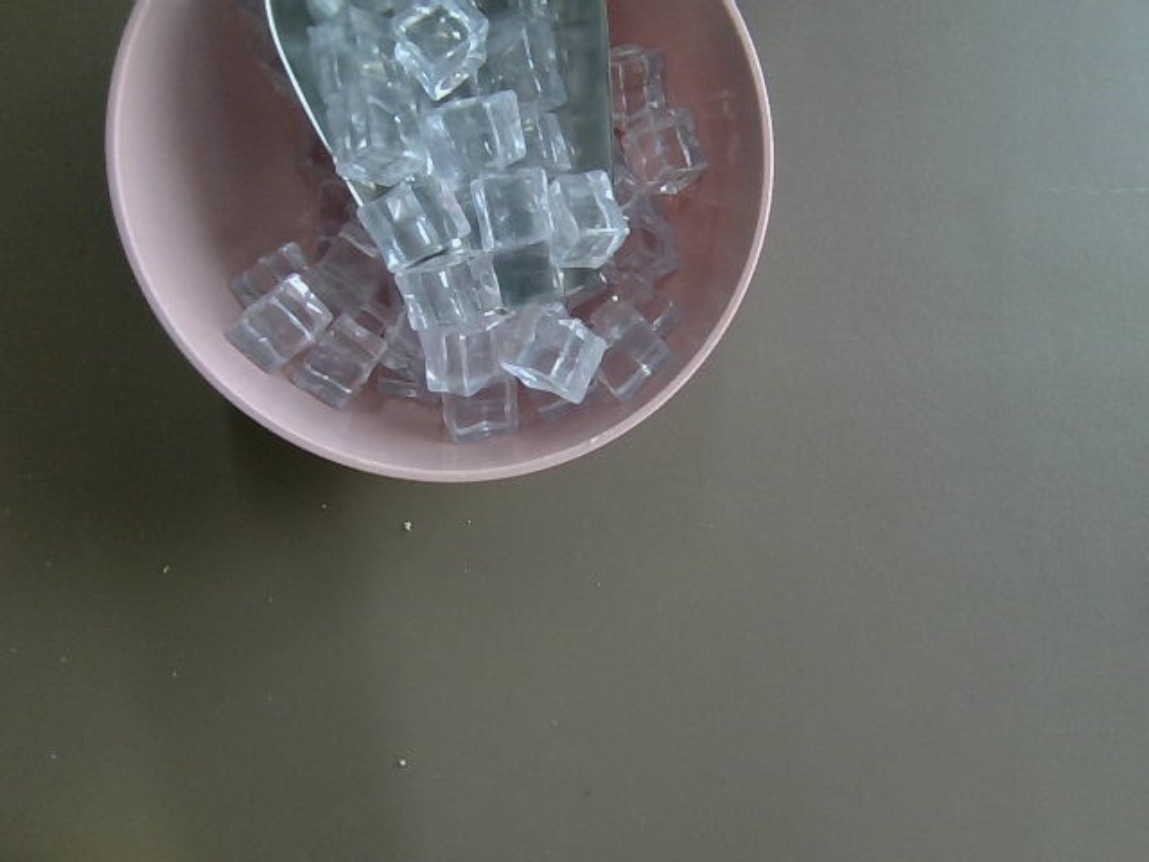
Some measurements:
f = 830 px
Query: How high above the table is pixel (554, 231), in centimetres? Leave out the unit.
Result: 9.6
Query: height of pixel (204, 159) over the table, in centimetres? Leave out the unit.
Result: 5.7
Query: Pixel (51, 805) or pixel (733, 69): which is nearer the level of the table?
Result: pixel (51, 805)
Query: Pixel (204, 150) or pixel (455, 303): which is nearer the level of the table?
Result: pixel (204, 150)
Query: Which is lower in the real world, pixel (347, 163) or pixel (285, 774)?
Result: pixel (285, 774)
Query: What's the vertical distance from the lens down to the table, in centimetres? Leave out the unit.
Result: 35.1
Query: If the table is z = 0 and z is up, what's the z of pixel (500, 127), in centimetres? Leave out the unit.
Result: 9.7
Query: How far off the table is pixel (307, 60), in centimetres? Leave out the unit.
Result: 9.1
